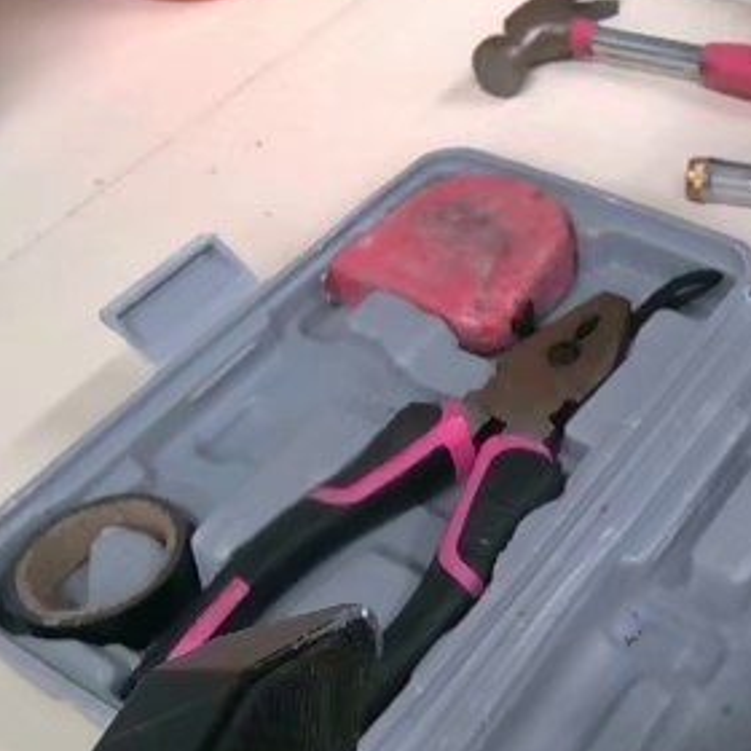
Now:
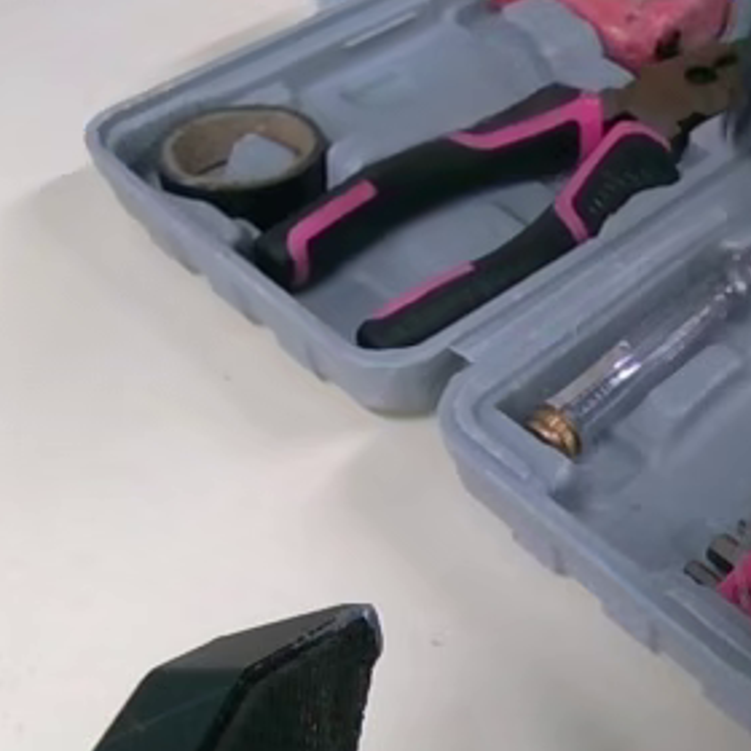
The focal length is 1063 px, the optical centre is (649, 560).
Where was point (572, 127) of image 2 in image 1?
[441, 453]
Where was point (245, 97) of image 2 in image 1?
[95, 490]
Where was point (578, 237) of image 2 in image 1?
[472, 591]
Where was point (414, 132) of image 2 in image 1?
[278, 497]
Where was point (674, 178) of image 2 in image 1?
[559, 488]
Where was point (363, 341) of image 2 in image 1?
out of view
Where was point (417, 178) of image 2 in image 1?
[289, 553]
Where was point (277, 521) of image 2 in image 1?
out of view
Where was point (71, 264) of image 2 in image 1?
out of view
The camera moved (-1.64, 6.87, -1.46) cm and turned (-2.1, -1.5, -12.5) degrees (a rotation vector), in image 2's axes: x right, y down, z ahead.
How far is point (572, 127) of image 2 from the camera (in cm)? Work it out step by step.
In image 1: (441, 453)
Lens distortion: small
With the camera's turn undone = (441, 453) rotated by (2.1, 1.5, 12.5) degrees = (501, 375)
Parallax in y = 375 − 127 = 248 px
Pixels from centre = 375 − 560 = -185 px
Depth = (focal length × move down − pixels from centre × move ahead) ÷ parallax = (1063 × 6.87 − (-185) × (-1.46)) ÷ 248 = (7302.81 − 270.1) ÷ 248 = 7032.71 ÷ 248 = 28.4 cm
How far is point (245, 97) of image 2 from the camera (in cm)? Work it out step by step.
In image 1: (95, 490)
Lens distortion: small
With the camera's turn undone = (95, 490) rotated by (2.1, 1.5, 12.5) degrees = (159, 338)
Parallax in y = 338 − 97 = 241 px
Pixels from centre = 338 − 560 = -222 px
Depth = (focal length × move down − pixels from centre × move ahead) ÷ parallax = (1063 × 6.87 − (-222) × (-1.46)) ÷ 241 = (7302.81 − 324.12) ÷ 241 = 6978.69 ÷ 241 = 29.0 cm
